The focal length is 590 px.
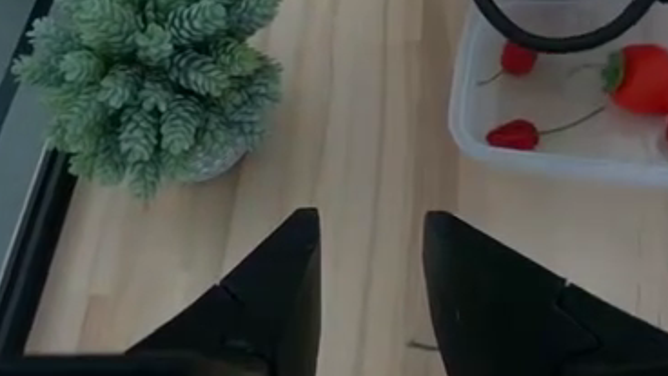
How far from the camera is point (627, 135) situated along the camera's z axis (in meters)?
0.349

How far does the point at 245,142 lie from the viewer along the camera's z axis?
34.1cm

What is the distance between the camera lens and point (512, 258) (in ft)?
0.280

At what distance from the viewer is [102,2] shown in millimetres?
289

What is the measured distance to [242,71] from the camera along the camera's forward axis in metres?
0.306

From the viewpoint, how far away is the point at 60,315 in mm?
392

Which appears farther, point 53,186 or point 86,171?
point 53,186

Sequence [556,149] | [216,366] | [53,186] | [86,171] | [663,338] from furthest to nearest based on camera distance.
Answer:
1. [53,186]
2. [556,149]
3. [86,171]
4. [663,338]
5. [216,366]

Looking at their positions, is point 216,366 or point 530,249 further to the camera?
point 530,249

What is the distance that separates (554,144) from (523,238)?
0.063m

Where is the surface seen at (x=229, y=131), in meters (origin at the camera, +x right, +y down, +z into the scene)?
(-0.059, -0.032, 0.331)

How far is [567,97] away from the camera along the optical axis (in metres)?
0.366

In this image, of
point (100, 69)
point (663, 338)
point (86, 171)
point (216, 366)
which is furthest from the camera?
point (86, 171)

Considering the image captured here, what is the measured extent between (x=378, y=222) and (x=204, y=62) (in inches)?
5.62

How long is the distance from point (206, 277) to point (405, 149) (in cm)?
15.1

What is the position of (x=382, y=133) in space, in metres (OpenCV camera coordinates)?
(0.031, -0.036, 0.387)

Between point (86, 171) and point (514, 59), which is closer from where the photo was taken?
point (86, 171)

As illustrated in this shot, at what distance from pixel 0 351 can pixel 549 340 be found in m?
0.401

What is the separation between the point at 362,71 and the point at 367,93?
19 mm

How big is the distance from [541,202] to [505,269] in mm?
282

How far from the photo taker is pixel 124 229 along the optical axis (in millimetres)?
406

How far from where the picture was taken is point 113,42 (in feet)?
0.961

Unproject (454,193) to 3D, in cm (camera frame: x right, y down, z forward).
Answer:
(7.3, 0.3, 36.0)
